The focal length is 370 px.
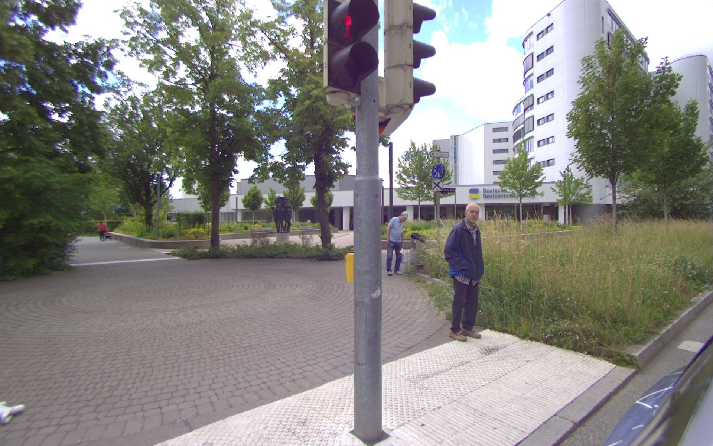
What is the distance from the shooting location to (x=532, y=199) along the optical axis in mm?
46878

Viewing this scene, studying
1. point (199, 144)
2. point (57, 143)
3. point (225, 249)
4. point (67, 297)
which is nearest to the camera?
point (67, 297)

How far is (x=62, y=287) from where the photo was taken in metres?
8.07

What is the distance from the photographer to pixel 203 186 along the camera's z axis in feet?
57.2

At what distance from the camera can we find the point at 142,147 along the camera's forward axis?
2242cm

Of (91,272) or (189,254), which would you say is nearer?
(91,272)

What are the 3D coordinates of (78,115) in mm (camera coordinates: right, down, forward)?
(-8879, -3240, 11992)

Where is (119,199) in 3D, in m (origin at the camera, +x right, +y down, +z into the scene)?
(-16.29, -1.34, 25.89)

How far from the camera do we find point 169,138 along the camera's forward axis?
47.1ft

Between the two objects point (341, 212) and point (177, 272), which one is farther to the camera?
point (341, 212)

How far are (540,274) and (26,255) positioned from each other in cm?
1210

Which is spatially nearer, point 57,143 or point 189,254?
point 57,143

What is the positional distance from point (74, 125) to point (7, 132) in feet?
10.5

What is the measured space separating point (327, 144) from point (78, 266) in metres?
9.40

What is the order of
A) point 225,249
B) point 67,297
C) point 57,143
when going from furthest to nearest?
point 225,249
point 57,143
point 67,297

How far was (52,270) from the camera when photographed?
34.0 feet

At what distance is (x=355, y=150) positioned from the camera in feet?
49.3

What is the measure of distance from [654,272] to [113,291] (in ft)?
32.8

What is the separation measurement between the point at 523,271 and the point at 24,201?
11647 mm

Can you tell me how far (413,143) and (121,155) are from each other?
18.7 m

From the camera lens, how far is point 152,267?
11427mm

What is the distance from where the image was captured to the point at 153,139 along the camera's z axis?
75.8 feet

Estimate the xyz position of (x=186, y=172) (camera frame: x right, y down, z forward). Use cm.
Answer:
(-645, -176, 1442)
